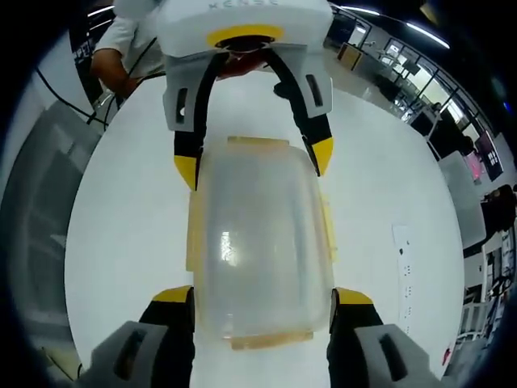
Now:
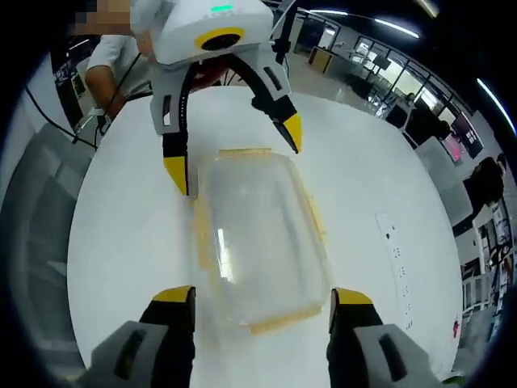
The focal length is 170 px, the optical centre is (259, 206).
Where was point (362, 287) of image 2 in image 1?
hidden
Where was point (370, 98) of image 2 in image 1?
[396, 101]
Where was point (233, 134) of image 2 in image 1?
[250, 122]
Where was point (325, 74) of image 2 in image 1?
[353, 72]
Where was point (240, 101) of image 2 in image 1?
[262, 89]
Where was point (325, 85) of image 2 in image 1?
[353, 82]
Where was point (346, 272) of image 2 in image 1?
[352, 285]
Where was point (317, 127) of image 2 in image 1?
[342, 124]
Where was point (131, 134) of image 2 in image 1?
[144, 115]
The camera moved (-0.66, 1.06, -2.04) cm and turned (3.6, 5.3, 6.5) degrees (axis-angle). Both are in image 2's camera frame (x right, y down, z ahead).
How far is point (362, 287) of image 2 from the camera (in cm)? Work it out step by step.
Same point in image 1: hidden, so can't triangulate
Depth ≈ 21.1 cm
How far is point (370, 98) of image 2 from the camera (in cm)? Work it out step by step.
Same point in image 1: (396, 101)
Lens distortion: too large to triangulate
Depth ≈ 296.2 cm
